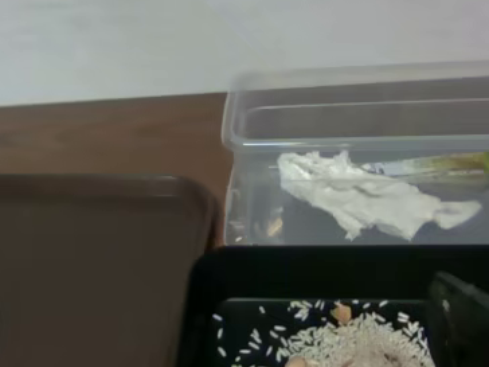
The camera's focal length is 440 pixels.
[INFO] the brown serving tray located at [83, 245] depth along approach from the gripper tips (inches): 9.0
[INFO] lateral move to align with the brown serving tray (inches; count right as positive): -3.9
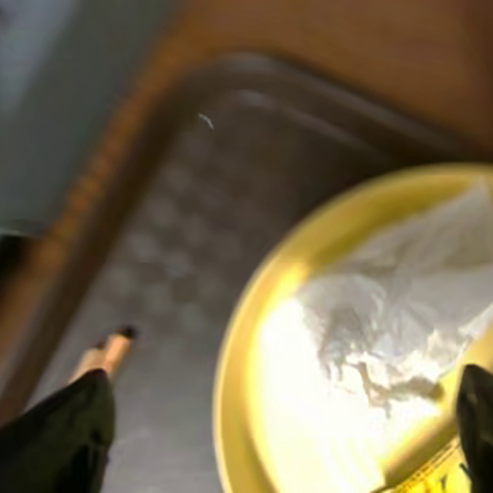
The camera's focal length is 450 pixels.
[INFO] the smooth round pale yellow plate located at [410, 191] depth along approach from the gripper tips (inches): 3.8
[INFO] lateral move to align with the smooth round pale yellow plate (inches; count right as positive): 2.1
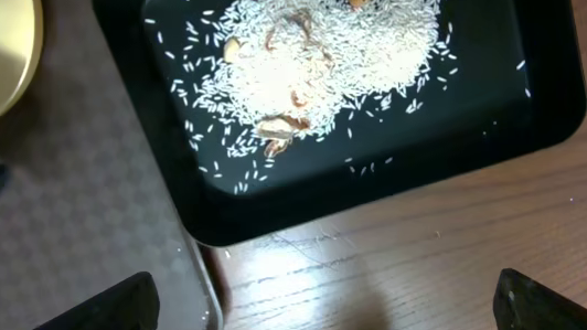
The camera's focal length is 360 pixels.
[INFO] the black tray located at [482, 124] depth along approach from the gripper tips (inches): 7.2
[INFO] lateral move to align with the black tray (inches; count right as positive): 4.7
